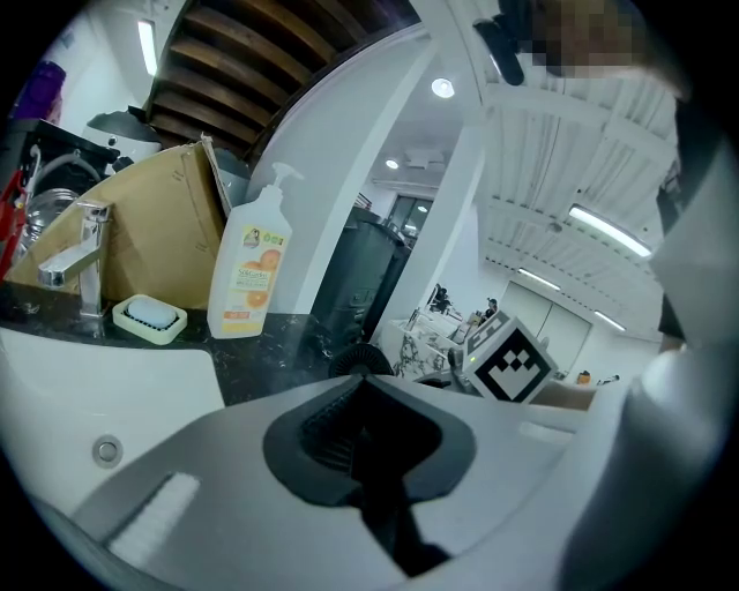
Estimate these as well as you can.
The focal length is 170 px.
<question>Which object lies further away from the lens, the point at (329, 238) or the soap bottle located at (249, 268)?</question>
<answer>The point at (329, 238), by depth.</answer>
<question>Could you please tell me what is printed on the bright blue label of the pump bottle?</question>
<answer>The label isn't bright blue; it is mostly yellow and orange, with pictures of oranges on it.</answer>
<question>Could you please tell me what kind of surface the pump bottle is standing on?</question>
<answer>A dark, speckled countertop.</answer>
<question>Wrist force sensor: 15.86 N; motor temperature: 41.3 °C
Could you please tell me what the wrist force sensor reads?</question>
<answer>The wrist force sensor reads 15.86 N.</answer>
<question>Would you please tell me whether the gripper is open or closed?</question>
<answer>The gripper appears to be closed, with its fingertips together.</answer>
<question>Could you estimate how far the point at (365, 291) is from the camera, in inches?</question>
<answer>Roughly 45.4 inches from the viewpoint.</answer>
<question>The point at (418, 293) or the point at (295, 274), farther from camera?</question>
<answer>The point at (418, 293) is further.</answer>
